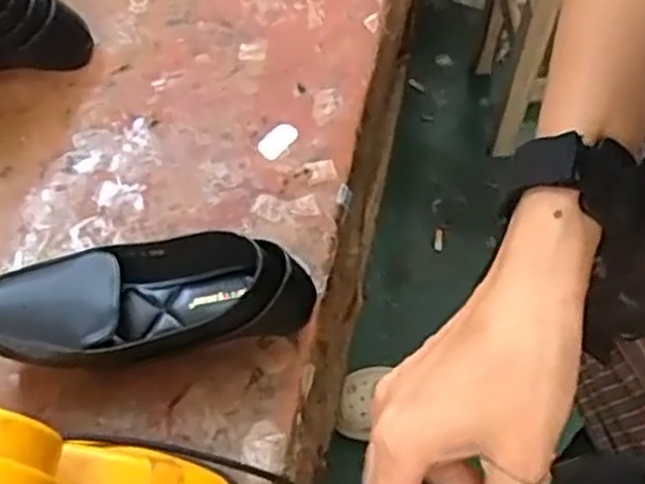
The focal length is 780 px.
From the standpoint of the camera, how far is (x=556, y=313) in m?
0.291

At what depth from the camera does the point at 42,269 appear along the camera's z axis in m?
0.598

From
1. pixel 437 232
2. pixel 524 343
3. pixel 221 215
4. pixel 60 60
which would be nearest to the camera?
pixel 524 343

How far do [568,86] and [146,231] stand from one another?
0.441 metres

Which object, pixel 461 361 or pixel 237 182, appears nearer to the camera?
pixel 461 361

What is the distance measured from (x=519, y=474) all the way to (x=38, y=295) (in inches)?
16.41

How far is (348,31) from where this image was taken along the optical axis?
30.09 inches

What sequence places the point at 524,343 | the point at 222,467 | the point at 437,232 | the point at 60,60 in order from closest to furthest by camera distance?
the point at 524,343
the point at 222,467
the point at 60,60
the point at 437,232

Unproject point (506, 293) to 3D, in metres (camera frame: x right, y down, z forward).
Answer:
(0.070, 0.019, 0.298)

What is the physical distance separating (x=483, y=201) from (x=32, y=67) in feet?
2.969

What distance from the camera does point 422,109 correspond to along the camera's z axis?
61.61 inches

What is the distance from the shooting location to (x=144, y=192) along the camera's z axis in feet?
2.290

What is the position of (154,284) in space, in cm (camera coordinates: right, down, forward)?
(-13.2, 3.3, 61.6)

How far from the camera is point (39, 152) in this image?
72.8cm

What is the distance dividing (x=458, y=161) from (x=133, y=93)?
2.811ft

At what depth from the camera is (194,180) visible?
27.87 inches

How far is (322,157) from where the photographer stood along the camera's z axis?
714mm

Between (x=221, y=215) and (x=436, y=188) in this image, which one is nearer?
(x=221, y=215)

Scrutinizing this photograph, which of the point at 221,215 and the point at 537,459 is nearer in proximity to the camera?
the point at 537,459

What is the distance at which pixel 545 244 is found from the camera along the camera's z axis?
296 millimetres

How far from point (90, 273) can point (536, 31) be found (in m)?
0.901

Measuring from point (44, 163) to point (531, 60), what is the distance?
0.863m

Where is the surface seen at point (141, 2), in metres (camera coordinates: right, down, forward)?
(-0.190, -0.252, 0.807)
